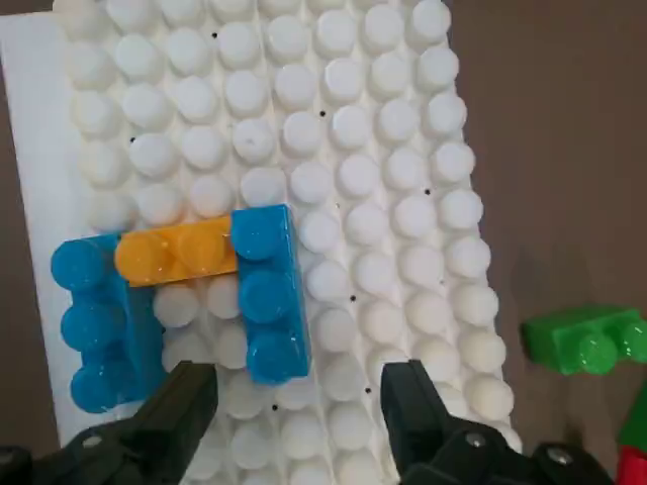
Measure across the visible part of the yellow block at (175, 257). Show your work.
True size ≈ 3.1 cm
Edge pixels: (170, 225), (179, 282)
Size in the image = √((179 - 170)² + (282 - 225)²) = 58 px
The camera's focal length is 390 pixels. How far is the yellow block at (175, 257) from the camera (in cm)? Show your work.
Distance = focal length × true size / size in the image = 390 × 3.1 / 58 = 20.8 cm
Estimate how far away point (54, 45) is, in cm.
25.5
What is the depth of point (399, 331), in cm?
24.8
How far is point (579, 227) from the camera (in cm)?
29.8
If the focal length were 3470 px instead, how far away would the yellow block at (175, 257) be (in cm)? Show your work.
Distance = focal length × true size / size in the image = 3470 × 3.1 / 58 = 185.5 cm
